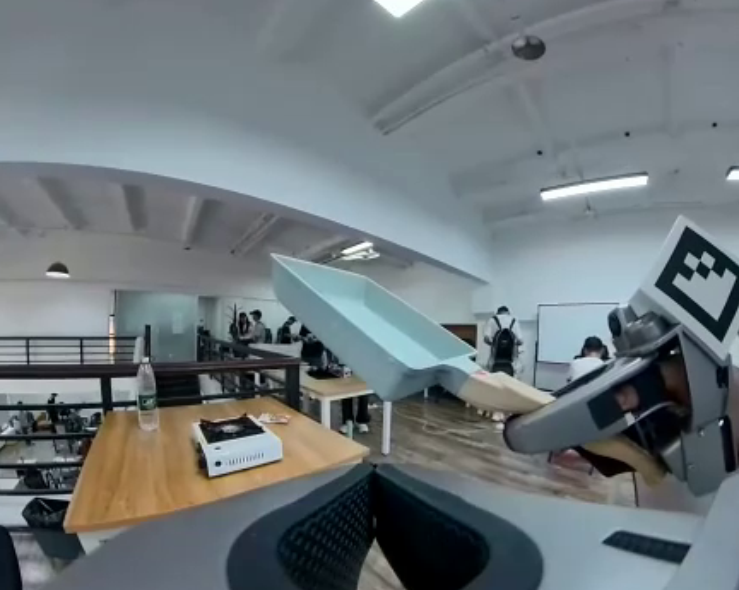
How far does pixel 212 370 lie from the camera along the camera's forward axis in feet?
4.741

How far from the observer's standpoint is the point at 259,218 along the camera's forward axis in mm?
4970

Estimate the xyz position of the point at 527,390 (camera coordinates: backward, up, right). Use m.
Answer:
(-0.162, -0.066, 0.116)

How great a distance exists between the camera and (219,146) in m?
1.593

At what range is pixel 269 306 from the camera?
6.824m

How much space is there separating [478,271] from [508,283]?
695 mm

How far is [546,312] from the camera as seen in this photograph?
354.8 centimetres

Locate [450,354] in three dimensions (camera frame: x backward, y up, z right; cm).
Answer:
(-28.8, -6.8, 9.5)

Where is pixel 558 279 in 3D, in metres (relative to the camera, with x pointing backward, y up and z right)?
(-3.564, 0.328, 2.938)

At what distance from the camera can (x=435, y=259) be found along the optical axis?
3.136 metres

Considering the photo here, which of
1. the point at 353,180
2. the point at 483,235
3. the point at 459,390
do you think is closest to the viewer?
the point at 459,390

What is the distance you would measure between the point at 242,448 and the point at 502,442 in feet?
9.287

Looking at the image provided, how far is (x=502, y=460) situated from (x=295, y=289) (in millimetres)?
2721

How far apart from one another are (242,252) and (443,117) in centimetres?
549.2

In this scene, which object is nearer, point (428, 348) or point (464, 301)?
point (428, 348)

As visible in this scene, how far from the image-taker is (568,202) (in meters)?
3.292

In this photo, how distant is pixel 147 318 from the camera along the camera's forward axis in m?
5.558

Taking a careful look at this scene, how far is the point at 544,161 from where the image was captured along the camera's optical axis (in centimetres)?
280.6

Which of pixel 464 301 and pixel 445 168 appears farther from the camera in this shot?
pixel 464 301

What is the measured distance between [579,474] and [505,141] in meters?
3.579

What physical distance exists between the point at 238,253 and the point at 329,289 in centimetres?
703.1

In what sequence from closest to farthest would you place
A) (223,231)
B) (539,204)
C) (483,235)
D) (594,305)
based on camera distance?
(594,305) → (539,204) → (483,235) → (223,231)

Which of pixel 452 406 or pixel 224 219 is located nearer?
pixel 452 406
